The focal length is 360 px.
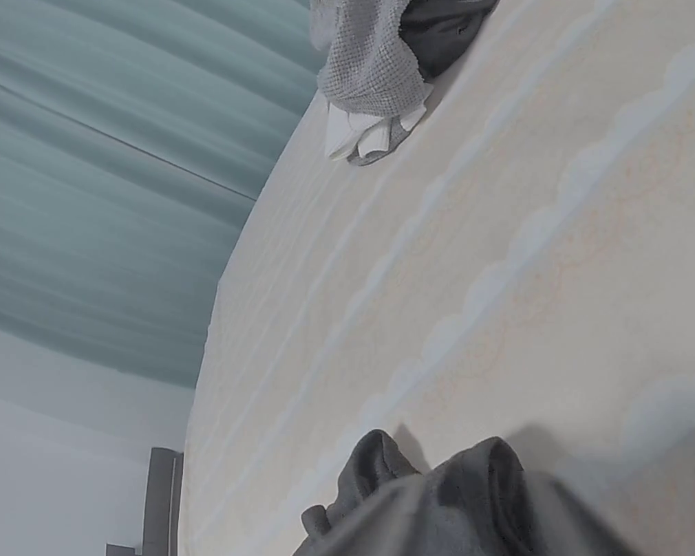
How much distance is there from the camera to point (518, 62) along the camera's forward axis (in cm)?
16.2

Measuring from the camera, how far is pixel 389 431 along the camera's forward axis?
15.6 centimetres

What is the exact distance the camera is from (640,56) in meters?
0.091

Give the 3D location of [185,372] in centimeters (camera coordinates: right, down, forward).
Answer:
(-112.8, 61.6, 242.2)

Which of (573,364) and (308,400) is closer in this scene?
(573,364)

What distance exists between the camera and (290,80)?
1.316 meters

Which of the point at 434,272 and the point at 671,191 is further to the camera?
the point at 434,272

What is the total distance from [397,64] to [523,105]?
0.100m

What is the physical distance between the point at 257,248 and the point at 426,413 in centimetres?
68.7

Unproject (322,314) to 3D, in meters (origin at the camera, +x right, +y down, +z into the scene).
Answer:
(-0.020, 0.028, 0.280)

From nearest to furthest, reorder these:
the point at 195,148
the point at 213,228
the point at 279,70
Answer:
the point at 279,70 → the point at 195,148 → the point at 213,228

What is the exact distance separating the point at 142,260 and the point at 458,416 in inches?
79.79

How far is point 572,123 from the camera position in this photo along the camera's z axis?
0.373 ft

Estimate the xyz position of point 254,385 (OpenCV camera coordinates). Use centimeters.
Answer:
(-11.2, 12.2, 41.7)

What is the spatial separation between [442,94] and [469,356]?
0.636 feet

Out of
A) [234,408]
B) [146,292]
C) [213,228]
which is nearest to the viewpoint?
[234,408]

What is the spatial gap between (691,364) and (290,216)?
54.3cm

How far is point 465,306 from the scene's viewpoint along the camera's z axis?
0.137 metres

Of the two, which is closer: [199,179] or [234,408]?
[234,408]

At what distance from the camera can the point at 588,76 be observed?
4.45 inches

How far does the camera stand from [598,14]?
0.386 ft

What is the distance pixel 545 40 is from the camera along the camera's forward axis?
148mm

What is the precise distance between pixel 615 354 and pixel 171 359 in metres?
2.621
